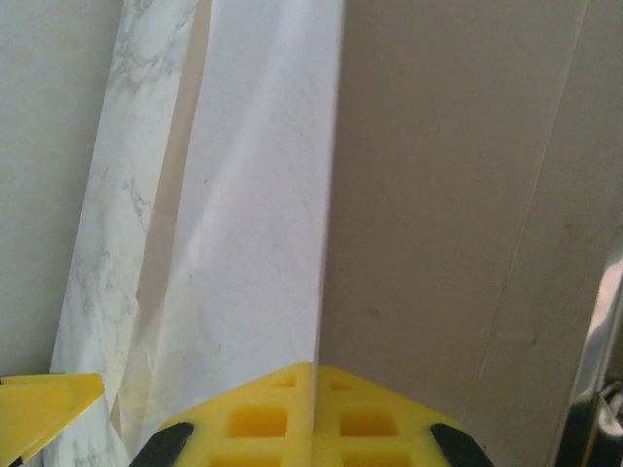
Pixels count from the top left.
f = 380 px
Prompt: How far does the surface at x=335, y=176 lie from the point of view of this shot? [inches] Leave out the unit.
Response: 5.4

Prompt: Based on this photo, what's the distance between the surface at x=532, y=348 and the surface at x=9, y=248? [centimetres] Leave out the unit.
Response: 54.4

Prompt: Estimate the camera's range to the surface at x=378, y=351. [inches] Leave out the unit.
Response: 4.6

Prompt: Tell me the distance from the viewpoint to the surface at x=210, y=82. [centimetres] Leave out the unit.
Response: 22.5

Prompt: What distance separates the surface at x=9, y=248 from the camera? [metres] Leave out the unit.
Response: 0.448

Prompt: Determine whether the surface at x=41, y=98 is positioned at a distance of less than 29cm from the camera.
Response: no

